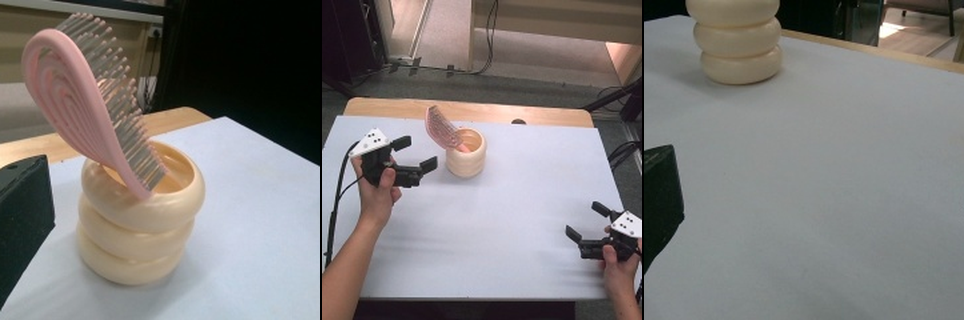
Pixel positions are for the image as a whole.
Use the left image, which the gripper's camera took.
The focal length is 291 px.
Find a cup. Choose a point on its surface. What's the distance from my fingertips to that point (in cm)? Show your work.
Where the fingertips would meet: at (188, 179), depth ~ 11.4 cm
Cup: at (139, 220), depth ~ 20.7 cm
Ahead = object depth - fingertip depth = 20.7 - 11.4 = 9.3 cm
Right of the fingertips ~ -2.7 cm
Down from the fingertips ~ 3.6 cm
Total distance = sqrt(ahead**2 + right**2 + down**2) = sqrt(9.3**2 + (-2.7)**2 + 3.6**2) = 10.3 cm
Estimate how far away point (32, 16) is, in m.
1.297
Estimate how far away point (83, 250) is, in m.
0.249
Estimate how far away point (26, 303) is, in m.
0.222
